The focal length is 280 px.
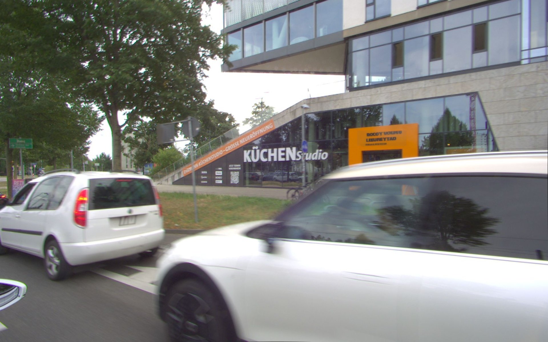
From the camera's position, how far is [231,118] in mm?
12829

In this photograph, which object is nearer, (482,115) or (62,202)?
(62,202)

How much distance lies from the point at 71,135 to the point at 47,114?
8.24 ft

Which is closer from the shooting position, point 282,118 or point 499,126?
point 499,126

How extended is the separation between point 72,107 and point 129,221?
688 inches

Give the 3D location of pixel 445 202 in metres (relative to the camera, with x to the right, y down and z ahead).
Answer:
(0.91, 0.14, 1.49)

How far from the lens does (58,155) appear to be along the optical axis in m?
41.3

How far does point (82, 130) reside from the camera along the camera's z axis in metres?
16.4

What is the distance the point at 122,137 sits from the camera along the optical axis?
9.88 meters

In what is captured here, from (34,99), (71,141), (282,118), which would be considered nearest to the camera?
(34,99)

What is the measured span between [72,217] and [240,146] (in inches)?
791

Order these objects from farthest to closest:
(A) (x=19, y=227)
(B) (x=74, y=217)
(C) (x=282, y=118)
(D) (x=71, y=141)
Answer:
(C) (x=282, y=118), (D) (x=71, y=141), (A) (x=19, y=227), (B) (x=74, y=217)

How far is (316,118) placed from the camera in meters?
34.1

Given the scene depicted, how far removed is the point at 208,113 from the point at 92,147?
46081mm

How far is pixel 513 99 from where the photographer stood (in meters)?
14.1

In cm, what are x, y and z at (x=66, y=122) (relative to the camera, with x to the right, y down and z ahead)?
(-1119, -276, 1506)

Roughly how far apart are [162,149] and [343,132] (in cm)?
5354

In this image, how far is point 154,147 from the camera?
214ft

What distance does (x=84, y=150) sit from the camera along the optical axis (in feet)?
152

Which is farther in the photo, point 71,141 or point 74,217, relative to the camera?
point 71,141

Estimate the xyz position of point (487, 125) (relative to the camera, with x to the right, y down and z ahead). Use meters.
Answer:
(11.12, -2.55, 14.58)

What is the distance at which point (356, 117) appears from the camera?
91.7ft

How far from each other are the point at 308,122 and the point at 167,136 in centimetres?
2306
